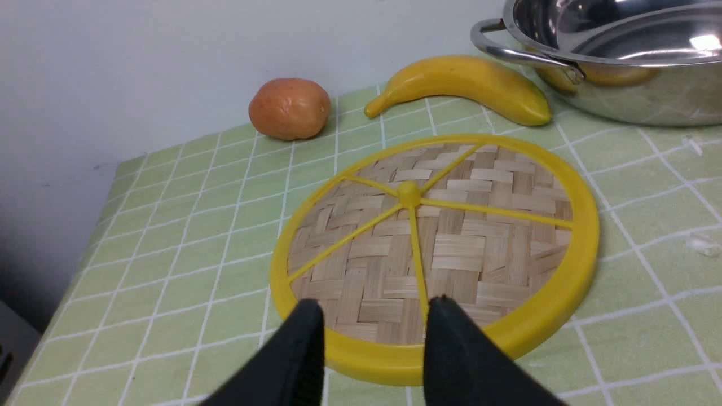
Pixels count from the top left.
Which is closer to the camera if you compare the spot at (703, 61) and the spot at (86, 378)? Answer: The spot at (703, 61)
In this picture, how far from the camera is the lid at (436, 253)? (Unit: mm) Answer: ~306 millimeters
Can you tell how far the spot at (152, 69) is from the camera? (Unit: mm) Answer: ~549 millimeters
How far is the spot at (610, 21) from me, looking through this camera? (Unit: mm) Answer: ~494 millimeters
